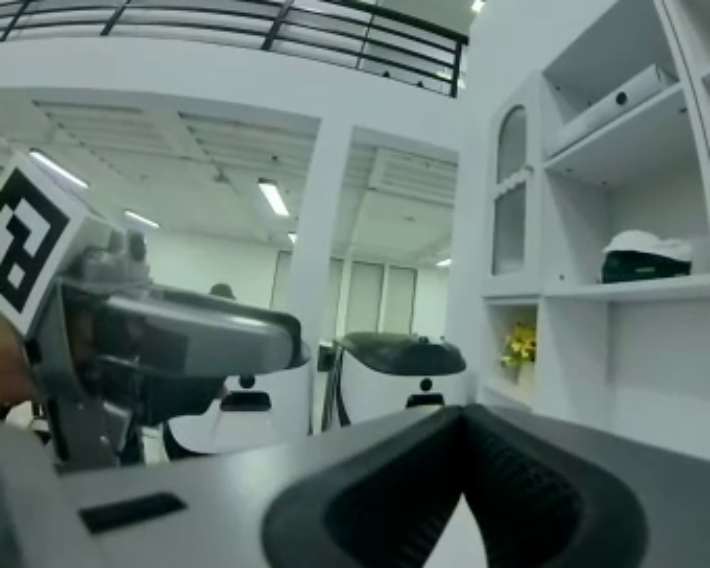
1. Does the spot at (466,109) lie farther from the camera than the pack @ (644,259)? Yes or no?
Yes
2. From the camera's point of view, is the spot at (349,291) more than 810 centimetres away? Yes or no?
No
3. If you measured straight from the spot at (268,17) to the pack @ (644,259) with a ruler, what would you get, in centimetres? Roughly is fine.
Roughly 303 centimetres
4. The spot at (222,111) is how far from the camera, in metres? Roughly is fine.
Roughly 2.12 metres
